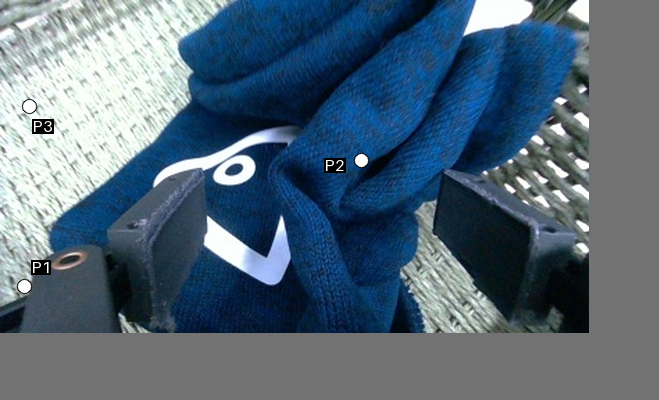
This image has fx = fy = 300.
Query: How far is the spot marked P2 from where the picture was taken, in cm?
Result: Its depth is about 10.7 centimetres.
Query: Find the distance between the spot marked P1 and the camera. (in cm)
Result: That's 16.1 centimetres.
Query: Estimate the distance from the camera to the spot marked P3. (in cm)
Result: Looks like 19.7 centimetres.
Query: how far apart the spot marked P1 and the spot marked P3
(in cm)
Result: The distance is about 11.4 centimetres.
